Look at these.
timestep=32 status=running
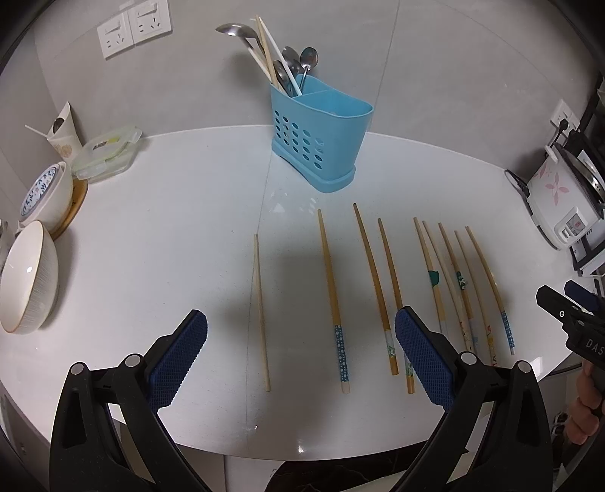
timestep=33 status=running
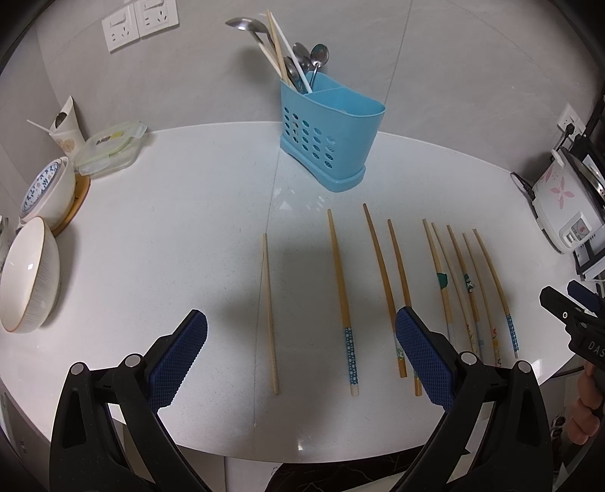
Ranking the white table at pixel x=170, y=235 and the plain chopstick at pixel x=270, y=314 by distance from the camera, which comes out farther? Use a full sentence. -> Between the white table at pixel x=170, y=235 and the plain chopstick at pixel x=270, y=314, the greater distance from the camera belongs to the white table.
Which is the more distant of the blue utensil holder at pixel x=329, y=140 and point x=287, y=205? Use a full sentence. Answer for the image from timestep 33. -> Between the blue utensil holder at pixel x=329, y=140 and point x=287, y=205, the greater distance from the camera belongs to point x=287, y=205.
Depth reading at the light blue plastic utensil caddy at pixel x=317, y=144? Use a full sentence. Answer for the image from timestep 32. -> Relative to the camera, the light blue plastic utensil caddy at pixel x=317, y=144 sits at a depth of 29.2 centimetres.
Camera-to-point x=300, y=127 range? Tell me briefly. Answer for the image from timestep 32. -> The depth of point x=300, y=127 is 29.7 centimetres.
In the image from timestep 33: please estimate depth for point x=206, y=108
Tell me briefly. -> From the lens, point x=206, y=108 is about 39.5 centimetres away.
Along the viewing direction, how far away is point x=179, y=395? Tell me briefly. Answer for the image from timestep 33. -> Point x=179, y=395 has a depth from the camera of 20.1 centimetres.
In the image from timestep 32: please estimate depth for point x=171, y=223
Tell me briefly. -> In camera coordinates, point x=171, y=223 has a depth of 31.4 centimetres.
